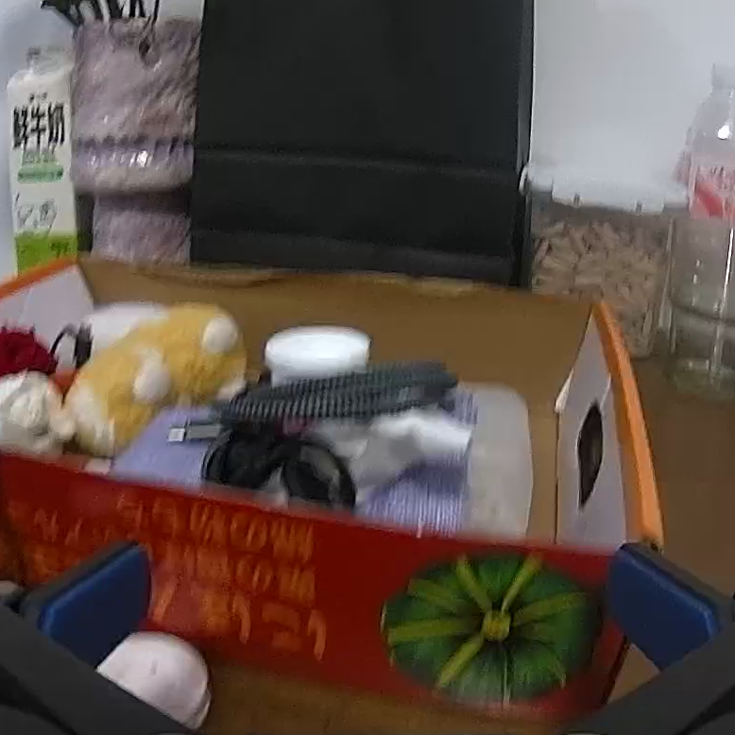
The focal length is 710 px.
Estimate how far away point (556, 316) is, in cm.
37.4
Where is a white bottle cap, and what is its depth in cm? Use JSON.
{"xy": [304, 352], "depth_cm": 27.7}
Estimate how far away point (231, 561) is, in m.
0.188
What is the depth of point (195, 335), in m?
0.343
